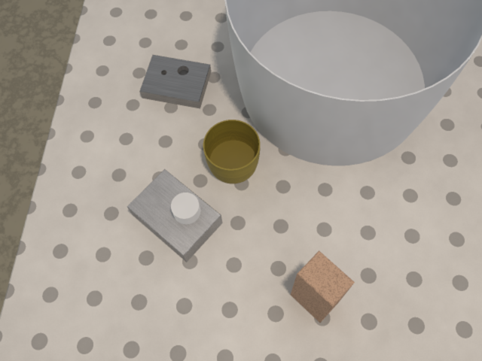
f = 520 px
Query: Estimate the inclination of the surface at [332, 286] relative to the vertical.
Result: 90 deg.
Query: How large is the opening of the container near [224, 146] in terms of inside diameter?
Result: 55 millimetres.
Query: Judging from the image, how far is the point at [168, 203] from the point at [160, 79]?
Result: 156 millimetres.
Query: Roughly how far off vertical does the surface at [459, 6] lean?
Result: 3 deg.
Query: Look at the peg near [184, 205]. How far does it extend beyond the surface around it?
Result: 16 millimetres.
